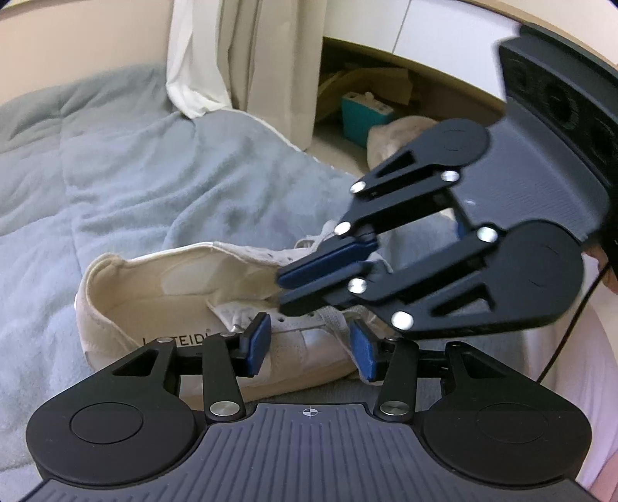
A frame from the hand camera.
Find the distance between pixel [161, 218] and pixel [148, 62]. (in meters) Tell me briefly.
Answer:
Going straight from pixel [161, 218] to pixel [148, 62] covers 0.513 m.
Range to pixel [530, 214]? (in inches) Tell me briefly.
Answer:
The range from the camera to pixel [530, 214] is 3.9 in.
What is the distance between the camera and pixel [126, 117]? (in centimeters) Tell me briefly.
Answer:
The z-distance from the camera to pixel [126, 117] is 40.1 cm.
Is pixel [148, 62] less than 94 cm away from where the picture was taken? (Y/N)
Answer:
Y
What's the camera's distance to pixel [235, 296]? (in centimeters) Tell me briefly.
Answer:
Pixel [235, 296] lies at roughly 17.3 cm from the camera.
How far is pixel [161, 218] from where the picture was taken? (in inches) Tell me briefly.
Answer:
The camera is separated from pixel [161, 218] by 10.4 in.
